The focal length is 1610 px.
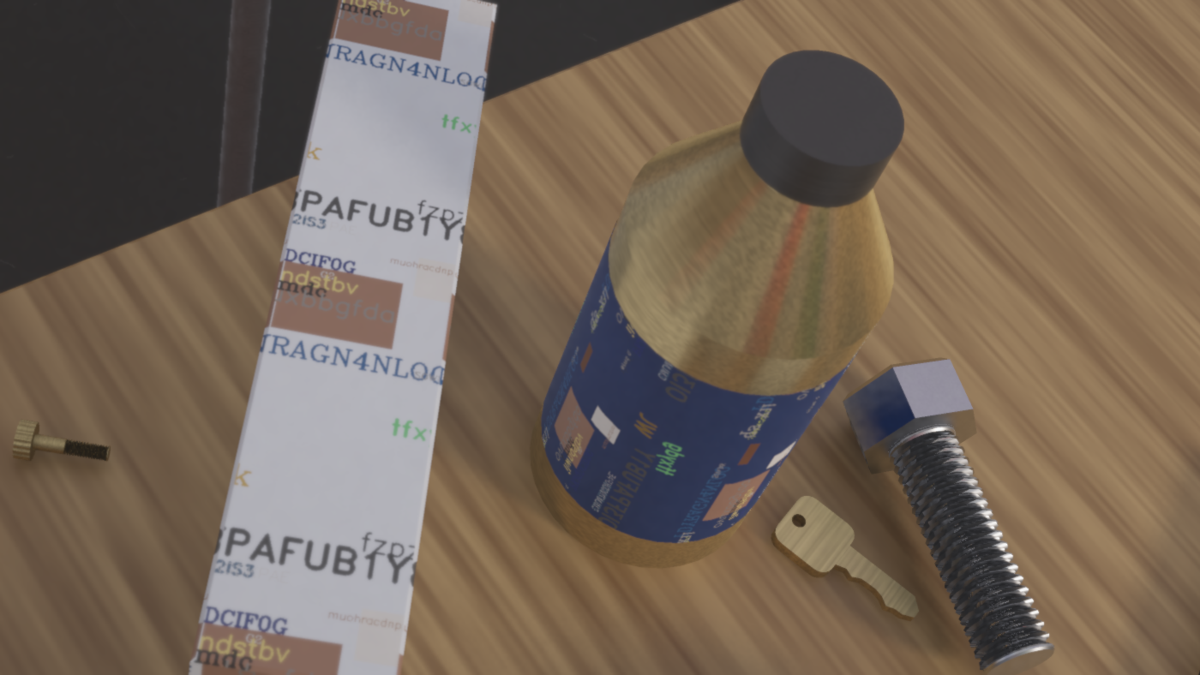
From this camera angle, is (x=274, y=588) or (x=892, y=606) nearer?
(x=274, y=588)

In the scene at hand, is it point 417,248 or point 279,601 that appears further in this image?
point 417,248

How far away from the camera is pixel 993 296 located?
0.498 meters

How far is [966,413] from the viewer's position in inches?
17.04

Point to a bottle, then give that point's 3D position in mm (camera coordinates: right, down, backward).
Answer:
(721,316), at (25, -4, -333)

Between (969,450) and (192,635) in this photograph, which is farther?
(969,450)

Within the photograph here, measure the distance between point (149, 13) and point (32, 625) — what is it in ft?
4.392

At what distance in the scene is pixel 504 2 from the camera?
173.7 centimetres

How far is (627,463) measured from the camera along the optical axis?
1.249ft

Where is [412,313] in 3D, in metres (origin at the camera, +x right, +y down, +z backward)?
(-0.039, -0.005, -0.335)

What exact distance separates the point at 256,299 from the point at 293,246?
10.1 cm

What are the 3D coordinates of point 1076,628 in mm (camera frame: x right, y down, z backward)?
(129, 79, -438)

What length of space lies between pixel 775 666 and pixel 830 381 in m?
0.092

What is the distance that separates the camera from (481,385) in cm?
43.6

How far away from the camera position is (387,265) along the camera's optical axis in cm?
34.0

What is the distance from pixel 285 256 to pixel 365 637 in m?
0.086

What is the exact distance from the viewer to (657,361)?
349 mm

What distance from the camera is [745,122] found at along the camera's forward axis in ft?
1.058
